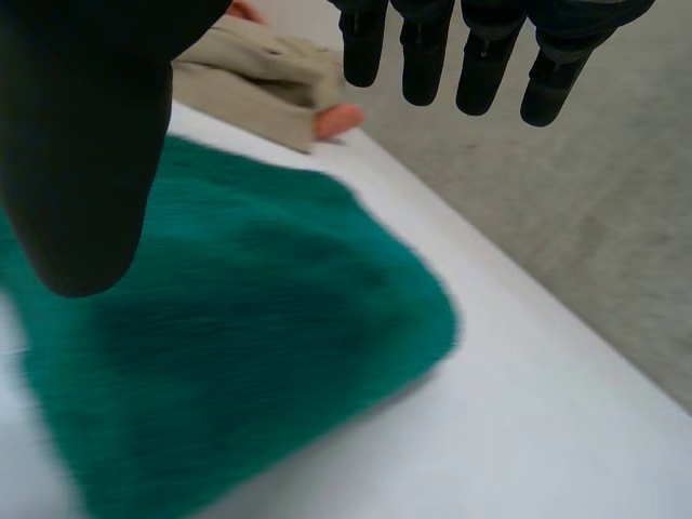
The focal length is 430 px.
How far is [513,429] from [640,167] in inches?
18.79

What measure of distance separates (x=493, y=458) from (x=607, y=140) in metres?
0.54

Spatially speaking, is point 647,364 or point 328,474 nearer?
point 328,474

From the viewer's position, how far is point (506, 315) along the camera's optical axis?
44.1 cm

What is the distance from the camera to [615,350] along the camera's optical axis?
586 millimetres

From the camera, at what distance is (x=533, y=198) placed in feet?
2.17

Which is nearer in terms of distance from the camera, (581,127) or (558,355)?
(558,355)

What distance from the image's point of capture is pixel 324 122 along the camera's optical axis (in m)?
0.56

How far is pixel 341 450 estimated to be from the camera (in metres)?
0.19

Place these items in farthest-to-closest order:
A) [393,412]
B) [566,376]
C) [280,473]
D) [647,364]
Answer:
[647,364] → [566,376] → [393,412] → [280,473]

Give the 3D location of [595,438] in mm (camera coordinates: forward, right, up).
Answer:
(327, 196, -141)

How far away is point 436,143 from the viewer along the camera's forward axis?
77.0cm

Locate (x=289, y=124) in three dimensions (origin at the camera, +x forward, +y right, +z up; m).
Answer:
(0.479, -0.060, 0.147)

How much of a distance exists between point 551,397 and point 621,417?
0.11m

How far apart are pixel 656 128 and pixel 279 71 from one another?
497 mm

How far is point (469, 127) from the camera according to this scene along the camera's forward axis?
2.390 feet

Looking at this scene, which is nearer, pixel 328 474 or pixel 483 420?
pixel 328 474

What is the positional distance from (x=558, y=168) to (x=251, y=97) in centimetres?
46.3

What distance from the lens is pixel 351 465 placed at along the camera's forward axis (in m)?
0.19

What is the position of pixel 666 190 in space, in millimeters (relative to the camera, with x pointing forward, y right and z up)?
(553, 426, 86)

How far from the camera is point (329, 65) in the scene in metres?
0.56

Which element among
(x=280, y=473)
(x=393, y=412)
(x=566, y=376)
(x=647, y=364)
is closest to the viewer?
(x=280, y=473)

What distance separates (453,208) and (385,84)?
29.3 centimetres
